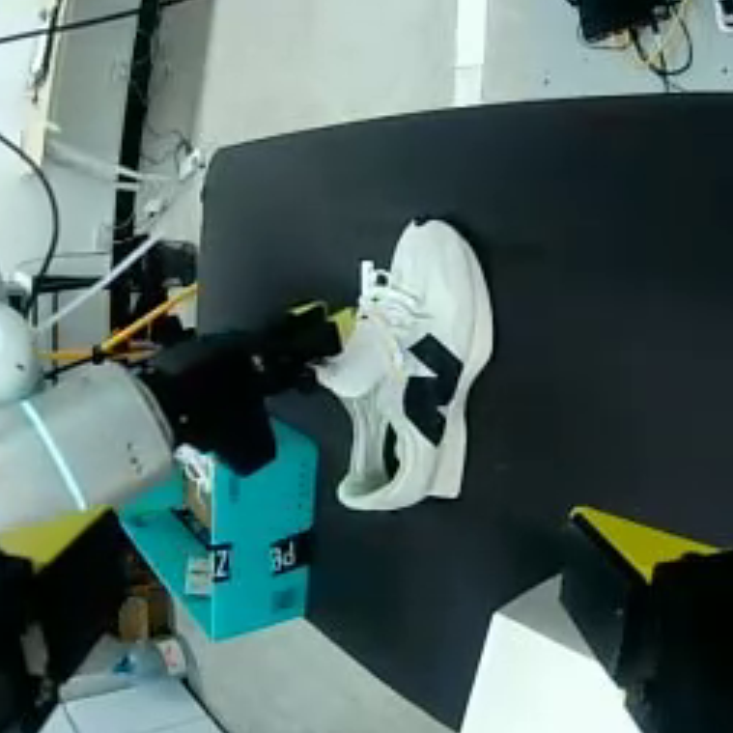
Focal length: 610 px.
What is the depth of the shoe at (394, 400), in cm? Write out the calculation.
Physical size: about 28.3 cm
Opposite edges: (370, 509), (436, 221)
Size in the image = sqrt((436 - 370)^2 + (509 - 221)^2) = 295 px
Depth = focal length * physical size / size in the image = 610 * 28.3 / 295 = 58.5 cm
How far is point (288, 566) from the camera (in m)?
0.79
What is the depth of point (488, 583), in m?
0.57
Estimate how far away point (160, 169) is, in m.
3.22
